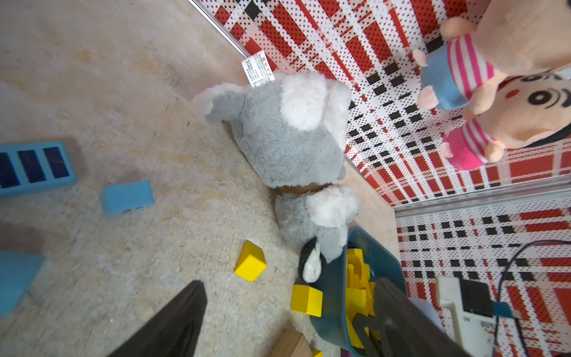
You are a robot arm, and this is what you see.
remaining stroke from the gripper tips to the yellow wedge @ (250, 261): 10.2 cm
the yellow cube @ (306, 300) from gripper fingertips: 19.7 cm
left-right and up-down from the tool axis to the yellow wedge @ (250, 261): Left 4.4 cm and down 9.8 cm
